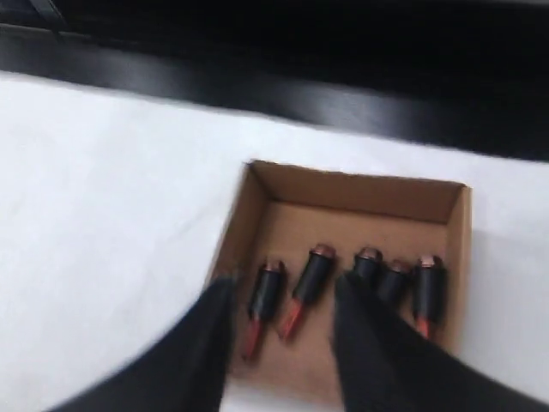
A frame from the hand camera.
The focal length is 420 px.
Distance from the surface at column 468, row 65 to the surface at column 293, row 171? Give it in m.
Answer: 0.180 metres
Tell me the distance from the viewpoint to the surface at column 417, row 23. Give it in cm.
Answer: The camera is 32.3 centimetres from the surface at column 417, row 23.
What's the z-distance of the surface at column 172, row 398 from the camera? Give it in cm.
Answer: Roughly 6.4 centimetres from the viewpoint.
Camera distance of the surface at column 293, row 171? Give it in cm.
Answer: About 27.9 centimetres from the camera.
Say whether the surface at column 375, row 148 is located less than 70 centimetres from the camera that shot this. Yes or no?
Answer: Yes
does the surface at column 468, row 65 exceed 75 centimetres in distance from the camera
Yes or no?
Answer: No
